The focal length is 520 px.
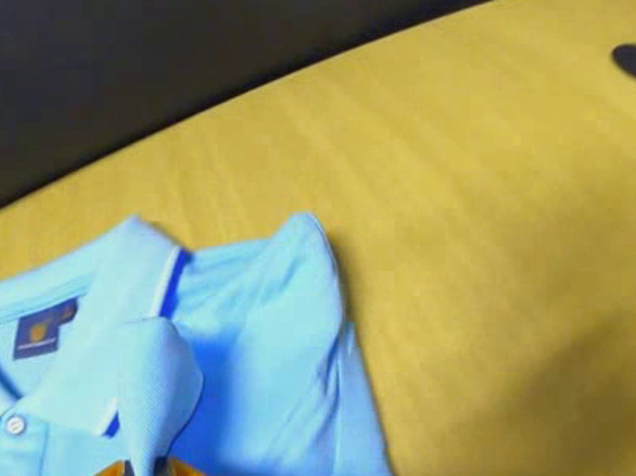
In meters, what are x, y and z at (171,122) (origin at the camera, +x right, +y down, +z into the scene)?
(-0.094, -0.088, 0.317)

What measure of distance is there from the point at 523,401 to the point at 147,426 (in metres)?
0.128

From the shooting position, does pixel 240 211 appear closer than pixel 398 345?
No

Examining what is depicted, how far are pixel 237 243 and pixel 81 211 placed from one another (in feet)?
0.383

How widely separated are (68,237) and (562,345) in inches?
10.38

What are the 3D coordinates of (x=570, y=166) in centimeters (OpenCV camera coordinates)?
(13.0, -3.9, 22.8)

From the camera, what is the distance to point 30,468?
0.164 meters

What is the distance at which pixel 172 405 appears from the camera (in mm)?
141

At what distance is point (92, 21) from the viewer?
0.242 m

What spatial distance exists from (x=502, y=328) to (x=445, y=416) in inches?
1.71

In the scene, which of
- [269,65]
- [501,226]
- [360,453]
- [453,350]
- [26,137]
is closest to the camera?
[360,453]

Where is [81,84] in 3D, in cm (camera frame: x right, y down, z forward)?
(-13.6, -10.8, 26.6)

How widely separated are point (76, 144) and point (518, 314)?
27.7cm

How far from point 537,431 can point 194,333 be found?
0.143 metres

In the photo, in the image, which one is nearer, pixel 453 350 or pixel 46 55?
pixel 453 350

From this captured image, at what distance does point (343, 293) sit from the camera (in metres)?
0.199

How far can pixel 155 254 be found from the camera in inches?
9.29

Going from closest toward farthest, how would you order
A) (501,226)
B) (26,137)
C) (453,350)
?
(453,350) < (501,226) < (26,137)

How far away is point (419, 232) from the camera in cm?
22.0

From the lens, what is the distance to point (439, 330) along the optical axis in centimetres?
18.8

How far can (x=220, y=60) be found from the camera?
301 millimetres

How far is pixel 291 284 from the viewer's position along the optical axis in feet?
0.670

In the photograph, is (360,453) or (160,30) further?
(160,30)
